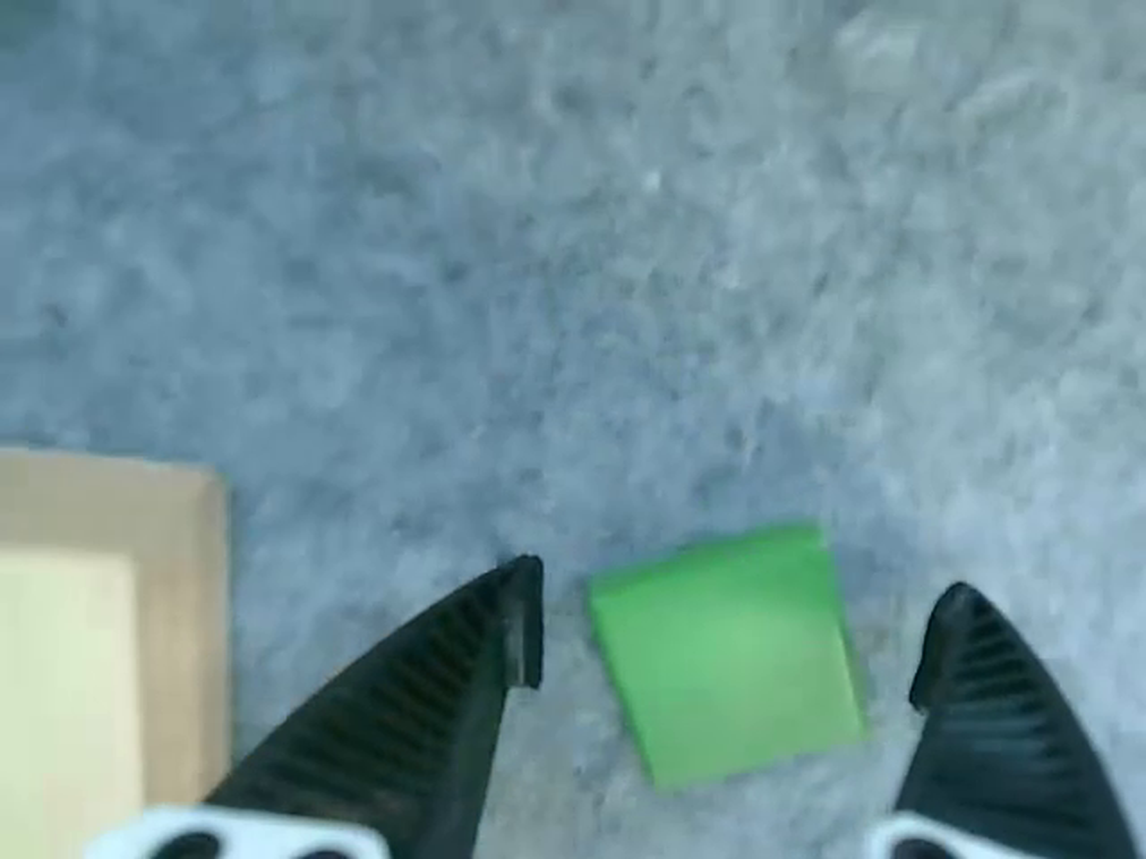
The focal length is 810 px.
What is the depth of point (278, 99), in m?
0.109
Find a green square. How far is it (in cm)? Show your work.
Position in the image: (722, 636)
Edges: (616, 686), (844, 625)
Span in pixels = sqrt((844 - 616)**2 + (686 - 625)**2) = 236 px
Real span ~ 3.5 cm
Depth = focal length * real span / span in pixels = 810 * 3.5 / 236 = 12.0 cm
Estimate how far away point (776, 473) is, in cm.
12.1
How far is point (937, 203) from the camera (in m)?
0.111
